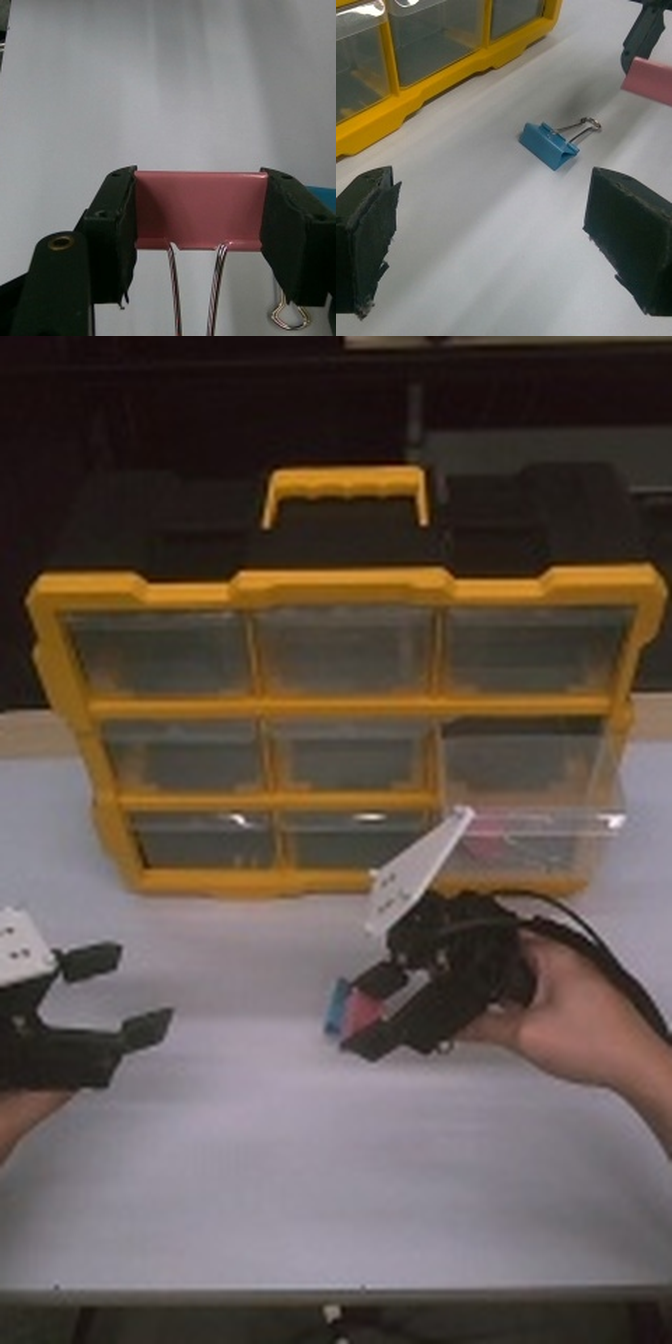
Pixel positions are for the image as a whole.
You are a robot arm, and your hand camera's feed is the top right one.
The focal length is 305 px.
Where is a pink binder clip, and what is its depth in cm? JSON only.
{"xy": [665, 84], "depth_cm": 17.8}
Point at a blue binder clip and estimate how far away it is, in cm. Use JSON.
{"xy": [549, 145], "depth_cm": 24.4}
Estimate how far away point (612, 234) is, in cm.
8.0
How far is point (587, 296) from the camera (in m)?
0.181
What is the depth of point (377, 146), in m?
0.261
